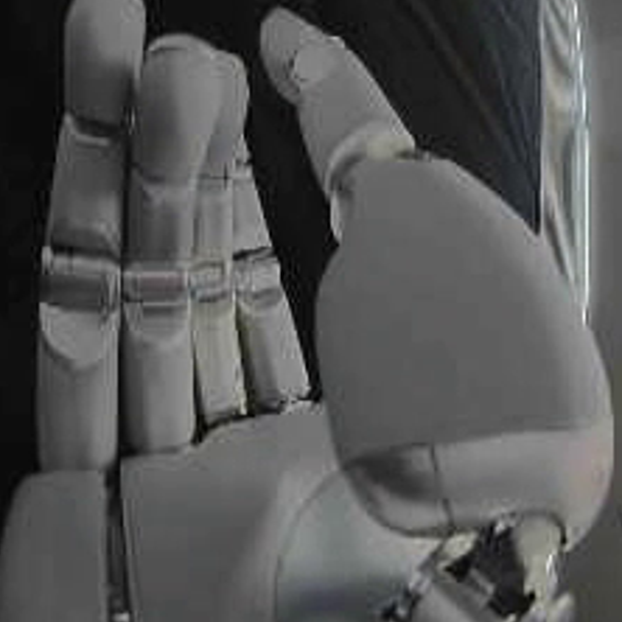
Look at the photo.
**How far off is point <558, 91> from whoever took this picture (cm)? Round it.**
About 173 cm from the camera.

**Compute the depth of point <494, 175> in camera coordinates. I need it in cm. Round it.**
Its depth is about 132 cm.

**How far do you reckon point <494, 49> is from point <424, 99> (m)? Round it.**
Straight line: 0.67 m.

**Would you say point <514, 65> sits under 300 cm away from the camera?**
Yes.

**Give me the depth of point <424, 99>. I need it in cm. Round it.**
About 101 cm from the camera.

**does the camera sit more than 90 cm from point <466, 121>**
Yes.

